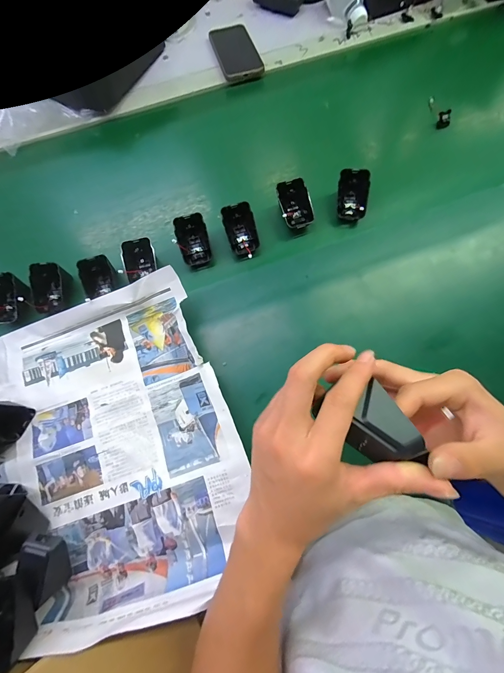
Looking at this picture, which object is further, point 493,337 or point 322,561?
point 493,337

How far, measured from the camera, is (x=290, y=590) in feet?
1.098

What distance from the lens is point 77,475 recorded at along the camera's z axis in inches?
13.84

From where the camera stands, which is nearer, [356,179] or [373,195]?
[356,179]

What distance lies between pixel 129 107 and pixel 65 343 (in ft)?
1.516

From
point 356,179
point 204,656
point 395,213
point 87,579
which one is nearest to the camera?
point 204,656

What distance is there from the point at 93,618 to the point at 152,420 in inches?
7.86

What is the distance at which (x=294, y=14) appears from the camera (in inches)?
23.89

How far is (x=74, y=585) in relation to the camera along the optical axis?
32.2cm

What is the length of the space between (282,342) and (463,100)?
2.662 ft

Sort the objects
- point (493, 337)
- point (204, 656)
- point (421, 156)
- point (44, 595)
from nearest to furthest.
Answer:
point (204, 656), point (44, 595), point (493, 337), point (421, 156)

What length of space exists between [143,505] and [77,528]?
8.2 centimetres

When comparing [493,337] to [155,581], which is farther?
[493,337]

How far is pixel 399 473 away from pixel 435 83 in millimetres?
937

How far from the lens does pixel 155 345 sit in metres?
0.373

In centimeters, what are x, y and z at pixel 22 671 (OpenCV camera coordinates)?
(-20.8, 30.2, 25.9)

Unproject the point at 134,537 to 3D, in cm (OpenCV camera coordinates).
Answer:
(-13.4, 22.9, 32.8)

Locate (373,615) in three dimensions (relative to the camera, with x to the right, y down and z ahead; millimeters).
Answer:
(99, 228, 236)

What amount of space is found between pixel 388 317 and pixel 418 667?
321mm

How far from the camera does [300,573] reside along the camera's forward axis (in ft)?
1.123

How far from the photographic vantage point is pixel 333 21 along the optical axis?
0.588 meters

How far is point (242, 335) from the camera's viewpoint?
1.285 ft

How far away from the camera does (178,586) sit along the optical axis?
31.0 centimetres
